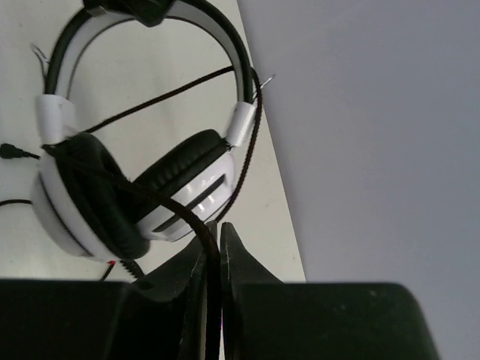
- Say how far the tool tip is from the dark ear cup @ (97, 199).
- 0.115 m away.
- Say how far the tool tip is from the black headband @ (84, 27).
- 0.188 m away.
